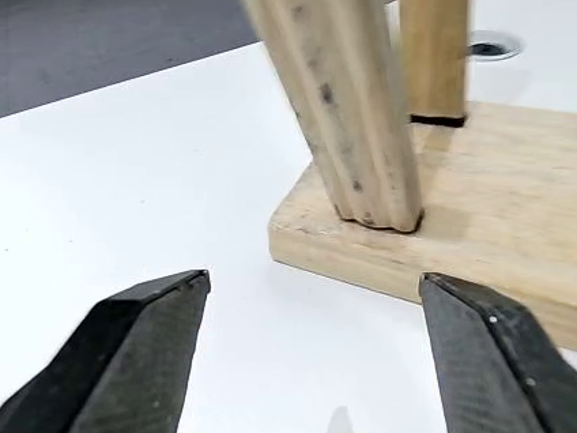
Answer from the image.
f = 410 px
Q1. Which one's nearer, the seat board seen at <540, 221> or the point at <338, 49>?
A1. The point at <338, 49>.

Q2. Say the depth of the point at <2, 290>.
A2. About 23.6 centimetres.

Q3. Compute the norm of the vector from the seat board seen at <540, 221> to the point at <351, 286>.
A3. About 9.2 centimetres.

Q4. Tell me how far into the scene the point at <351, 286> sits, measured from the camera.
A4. About 19.6 centimetres.

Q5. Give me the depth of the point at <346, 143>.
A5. About 16.5 centimetres.

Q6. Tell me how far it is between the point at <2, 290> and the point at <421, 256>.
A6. About 22.3 centimetres.

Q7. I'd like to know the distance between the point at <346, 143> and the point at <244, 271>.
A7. About 8.9 centimetres.

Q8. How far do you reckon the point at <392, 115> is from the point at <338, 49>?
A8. About 3.2 centimetres.

